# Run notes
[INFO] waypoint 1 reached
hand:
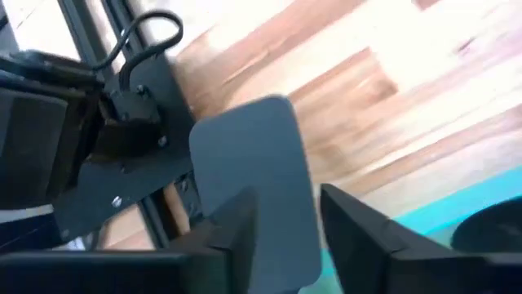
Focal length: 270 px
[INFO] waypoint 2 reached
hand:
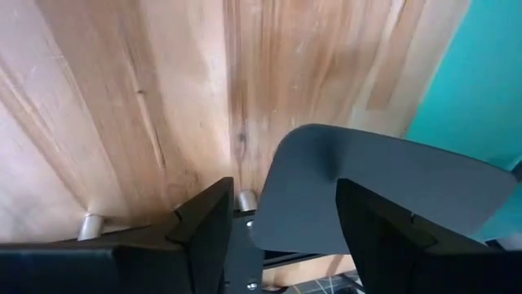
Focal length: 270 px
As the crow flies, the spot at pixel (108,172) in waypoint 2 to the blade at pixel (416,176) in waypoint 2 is 0.16m.
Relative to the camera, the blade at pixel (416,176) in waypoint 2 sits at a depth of 0.11m.
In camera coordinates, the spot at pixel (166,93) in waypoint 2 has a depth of 0.13m.
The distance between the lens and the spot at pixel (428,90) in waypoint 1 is 0.19m.
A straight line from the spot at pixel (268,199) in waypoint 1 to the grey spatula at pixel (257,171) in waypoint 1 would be 0.02m long.
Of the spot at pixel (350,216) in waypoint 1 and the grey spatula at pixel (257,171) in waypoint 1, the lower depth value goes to the spot at pixel (350,216) in waypoint 1.
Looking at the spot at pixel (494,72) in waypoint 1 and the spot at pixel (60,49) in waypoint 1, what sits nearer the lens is the spot at pixel (494,72) in waypoint 1.
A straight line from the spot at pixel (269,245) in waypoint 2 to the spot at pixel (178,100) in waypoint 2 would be 0.09m long.
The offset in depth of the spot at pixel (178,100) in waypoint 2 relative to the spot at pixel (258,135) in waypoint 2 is -0.03m.
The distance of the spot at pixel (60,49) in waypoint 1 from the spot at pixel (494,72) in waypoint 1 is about 0.42m.
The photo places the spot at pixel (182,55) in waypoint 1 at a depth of 0.26m.
